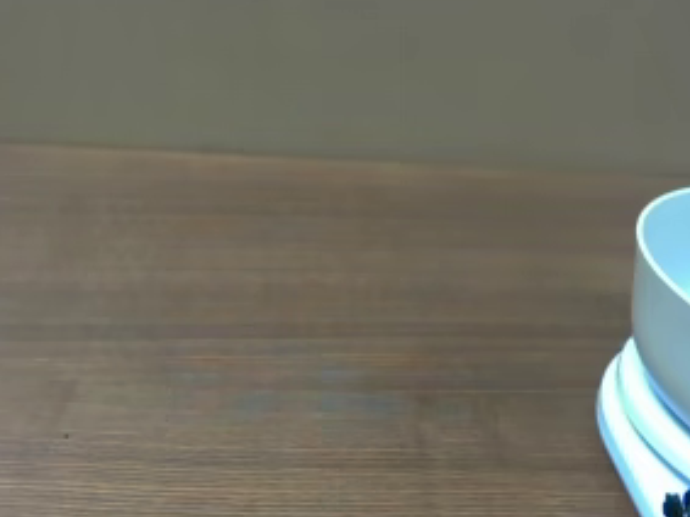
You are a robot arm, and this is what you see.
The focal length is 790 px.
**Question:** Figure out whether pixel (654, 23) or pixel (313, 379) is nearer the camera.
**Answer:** pixel (313, 379)

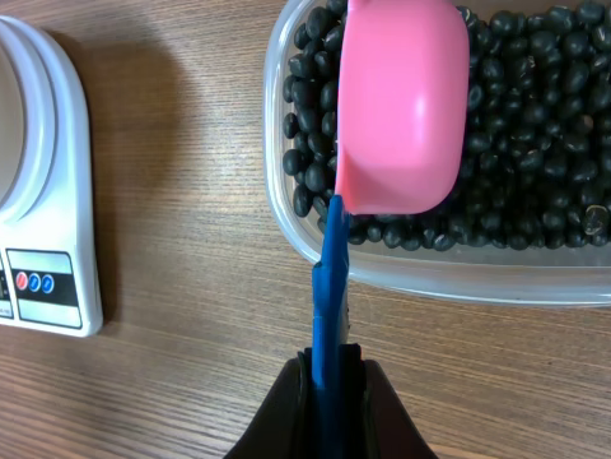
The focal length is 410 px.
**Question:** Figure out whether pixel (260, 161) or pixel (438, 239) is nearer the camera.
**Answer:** pixel (438, 239)

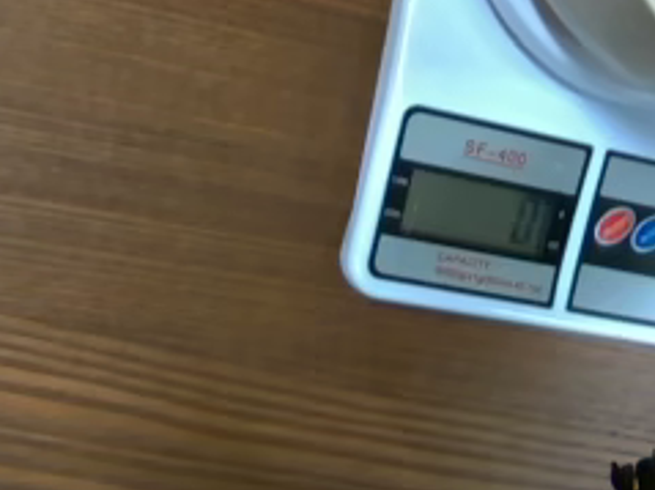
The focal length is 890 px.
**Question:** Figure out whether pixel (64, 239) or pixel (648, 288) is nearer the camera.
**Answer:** pixel (64, 239)

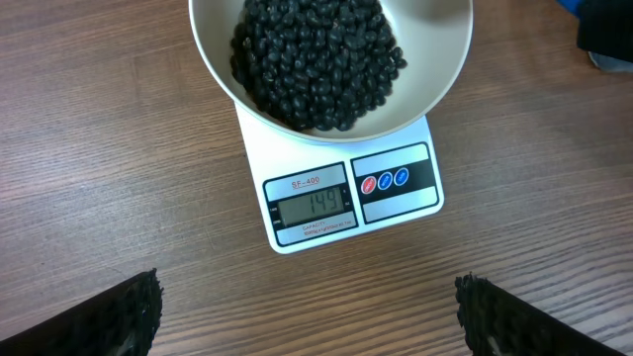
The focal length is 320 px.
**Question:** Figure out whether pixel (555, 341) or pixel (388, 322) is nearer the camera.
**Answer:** pixel (555, 341)

